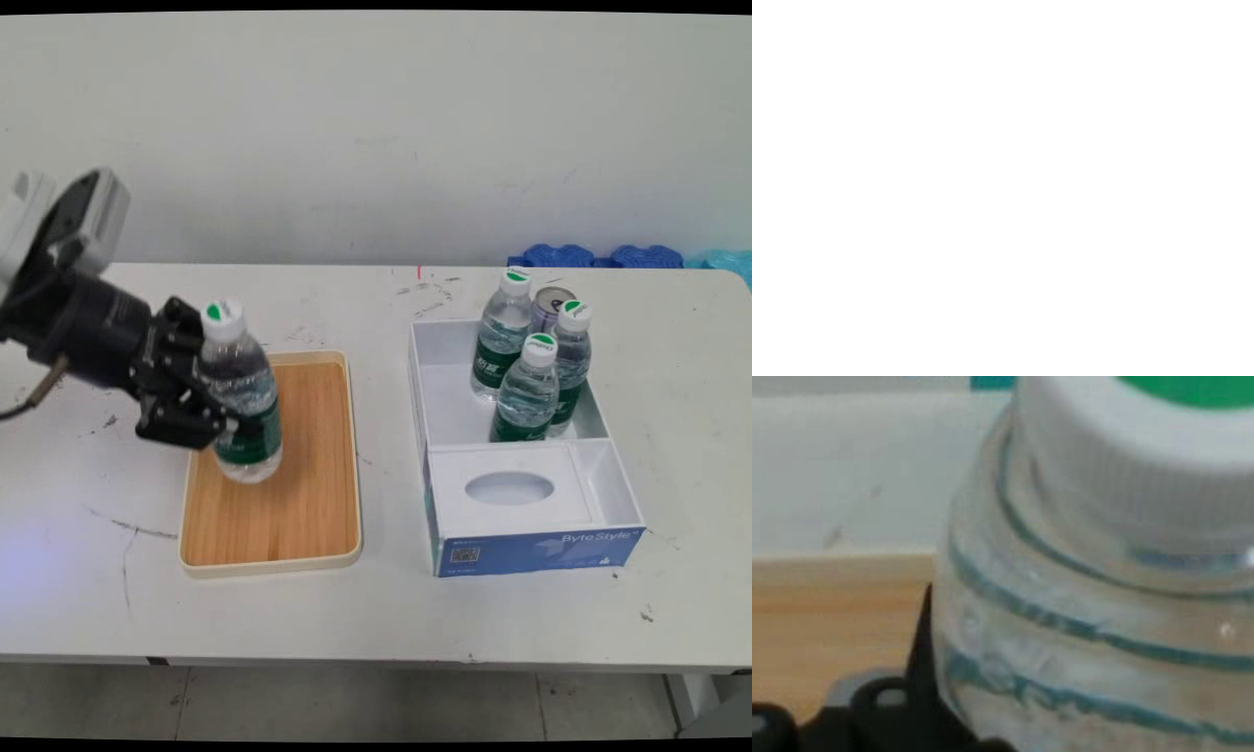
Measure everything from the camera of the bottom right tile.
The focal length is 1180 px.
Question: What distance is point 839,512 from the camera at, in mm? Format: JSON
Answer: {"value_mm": 412}

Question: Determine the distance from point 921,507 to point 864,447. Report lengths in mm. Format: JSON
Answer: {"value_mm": 33}

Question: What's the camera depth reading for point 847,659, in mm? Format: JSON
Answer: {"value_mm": 383}

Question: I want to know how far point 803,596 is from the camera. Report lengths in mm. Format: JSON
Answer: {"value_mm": 390}

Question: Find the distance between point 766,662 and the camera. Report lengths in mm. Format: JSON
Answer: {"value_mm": 381}

